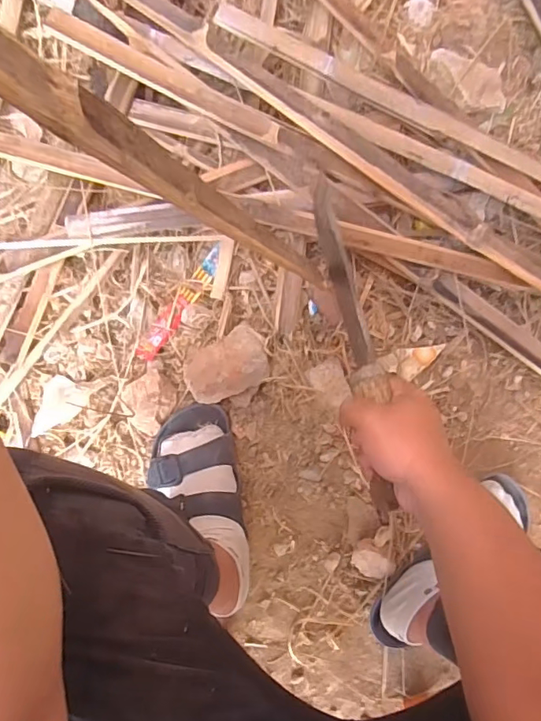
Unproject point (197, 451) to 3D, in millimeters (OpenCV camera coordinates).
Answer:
(-92, 119, 647)

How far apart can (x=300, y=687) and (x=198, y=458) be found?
348 millimetres

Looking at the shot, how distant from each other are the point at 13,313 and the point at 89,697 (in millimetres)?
536

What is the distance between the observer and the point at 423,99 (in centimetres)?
69.6

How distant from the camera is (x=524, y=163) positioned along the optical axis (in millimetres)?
692

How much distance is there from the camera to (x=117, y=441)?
691mm

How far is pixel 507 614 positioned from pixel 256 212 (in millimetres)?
515

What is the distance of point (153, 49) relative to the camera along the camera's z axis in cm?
67.4

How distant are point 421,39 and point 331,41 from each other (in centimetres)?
12.0

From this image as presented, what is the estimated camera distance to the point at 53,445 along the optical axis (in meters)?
0.695

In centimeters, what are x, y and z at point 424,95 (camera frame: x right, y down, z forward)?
(19.1, -31.7, 69.5)

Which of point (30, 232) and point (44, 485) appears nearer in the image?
point (44, 485)

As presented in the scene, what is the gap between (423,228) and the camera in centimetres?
71.6

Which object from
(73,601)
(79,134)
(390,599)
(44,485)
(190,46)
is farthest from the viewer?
(190,46)

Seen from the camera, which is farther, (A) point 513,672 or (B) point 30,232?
(B) point 30,232

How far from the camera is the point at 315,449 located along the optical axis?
2.217 ft

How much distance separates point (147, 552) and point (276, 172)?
508mm

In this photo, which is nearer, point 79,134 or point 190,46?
point 79,134

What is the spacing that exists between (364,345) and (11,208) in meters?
0.519

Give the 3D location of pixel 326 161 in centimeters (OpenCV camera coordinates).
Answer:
(6.8, -22.7, 66.0)

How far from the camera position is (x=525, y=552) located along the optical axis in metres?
0.301

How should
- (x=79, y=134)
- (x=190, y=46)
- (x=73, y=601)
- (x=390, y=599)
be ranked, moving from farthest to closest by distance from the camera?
(x=190, y=46), (x=390, y=599), (x=73, y=601), (x=79, y=134)

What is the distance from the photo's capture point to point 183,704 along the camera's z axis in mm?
282
